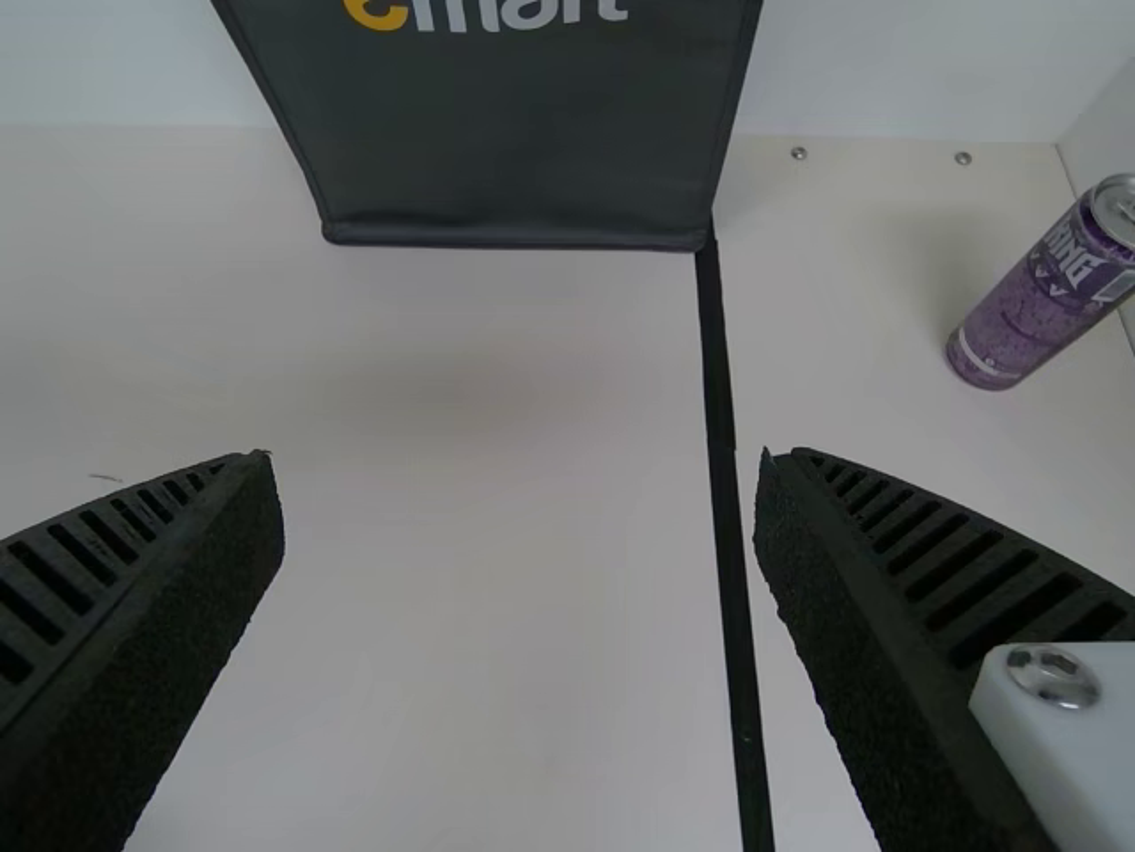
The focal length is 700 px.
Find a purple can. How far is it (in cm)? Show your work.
Position in the image: (1047, 293)
Endpoints: (1025, 254), (1097, 322)
Apparent span = √((1097 - 1025)² + (322 - 254)²) = 99 px
Real span ≈ 5.8 cm
Depth = focal length × real span / apparent span = 700 × 5.8 / 99 = 41.0 cm
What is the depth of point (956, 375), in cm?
50.1
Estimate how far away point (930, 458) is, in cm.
47.4
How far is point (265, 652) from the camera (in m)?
0.41
